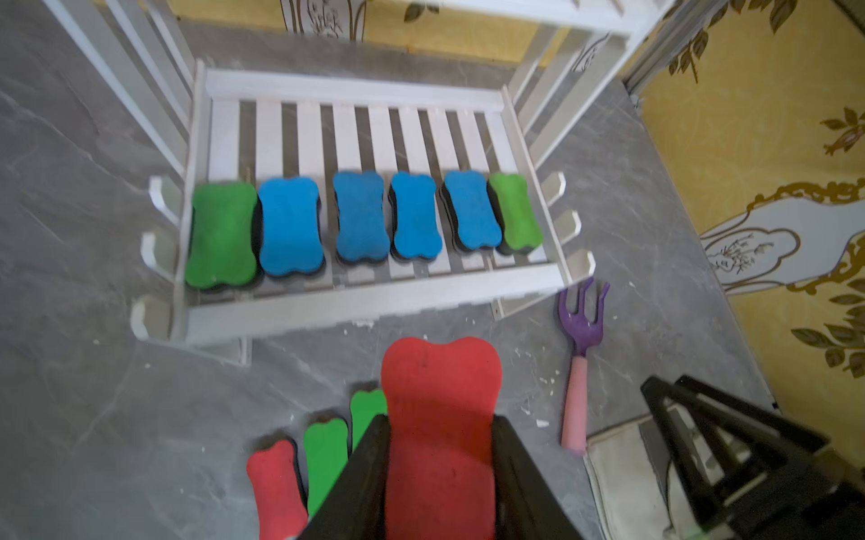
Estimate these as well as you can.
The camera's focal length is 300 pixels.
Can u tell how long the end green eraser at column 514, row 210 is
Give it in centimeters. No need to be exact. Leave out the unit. 7
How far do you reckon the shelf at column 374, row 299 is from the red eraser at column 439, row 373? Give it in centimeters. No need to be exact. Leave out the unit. 13
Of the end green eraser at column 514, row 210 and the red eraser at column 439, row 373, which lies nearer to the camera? red eraser
